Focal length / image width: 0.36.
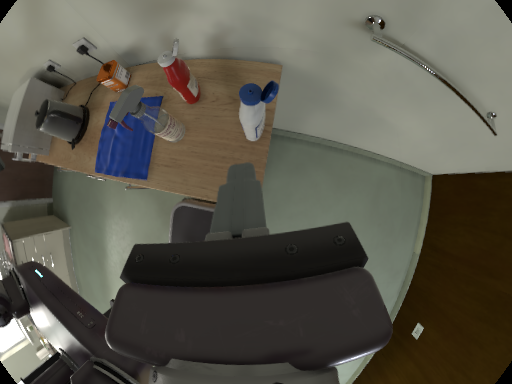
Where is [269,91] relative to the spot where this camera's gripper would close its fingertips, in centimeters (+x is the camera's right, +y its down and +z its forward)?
(3.3, -15.5, 12.2)

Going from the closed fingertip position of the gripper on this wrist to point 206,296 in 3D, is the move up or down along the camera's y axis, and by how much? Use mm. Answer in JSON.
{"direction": "down", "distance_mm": 43}

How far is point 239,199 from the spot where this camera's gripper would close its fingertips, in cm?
5.0

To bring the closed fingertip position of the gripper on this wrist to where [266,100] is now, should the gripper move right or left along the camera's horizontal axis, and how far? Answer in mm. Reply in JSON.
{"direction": "right", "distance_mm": 26}

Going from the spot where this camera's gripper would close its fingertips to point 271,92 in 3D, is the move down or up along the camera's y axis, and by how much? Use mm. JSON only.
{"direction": "up", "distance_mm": 137}

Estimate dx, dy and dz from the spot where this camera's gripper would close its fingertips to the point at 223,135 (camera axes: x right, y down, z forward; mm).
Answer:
(-80, -145, 339)

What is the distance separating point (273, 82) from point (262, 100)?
36 millimetres

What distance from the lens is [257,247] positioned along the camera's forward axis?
0.063 m

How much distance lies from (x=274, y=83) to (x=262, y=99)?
3.9 centimetres

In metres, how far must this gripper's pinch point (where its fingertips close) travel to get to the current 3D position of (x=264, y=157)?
0.348

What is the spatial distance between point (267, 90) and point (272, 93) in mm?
39

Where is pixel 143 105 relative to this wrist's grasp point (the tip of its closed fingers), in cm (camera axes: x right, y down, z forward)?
(-21.8, -16.4, 14.6)

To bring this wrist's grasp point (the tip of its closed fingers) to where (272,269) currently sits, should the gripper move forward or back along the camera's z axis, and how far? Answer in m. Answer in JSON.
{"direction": "back", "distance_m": 0.098}

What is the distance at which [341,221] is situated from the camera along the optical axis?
51.24 inches

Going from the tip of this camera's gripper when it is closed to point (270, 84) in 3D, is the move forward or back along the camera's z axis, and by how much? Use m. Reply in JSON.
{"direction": "forward", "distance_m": 0.116}

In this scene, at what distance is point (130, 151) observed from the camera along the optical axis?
19.62 inches

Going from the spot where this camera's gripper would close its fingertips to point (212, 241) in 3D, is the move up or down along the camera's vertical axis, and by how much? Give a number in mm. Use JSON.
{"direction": "down", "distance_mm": 30}

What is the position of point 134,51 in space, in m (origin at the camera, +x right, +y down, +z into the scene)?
(-0.430, -0.497, 0.417)

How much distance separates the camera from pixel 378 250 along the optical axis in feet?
4.259

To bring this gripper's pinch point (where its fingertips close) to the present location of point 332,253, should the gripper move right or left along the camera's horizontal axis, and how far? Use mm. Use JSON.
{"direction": "right", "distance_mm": 36}
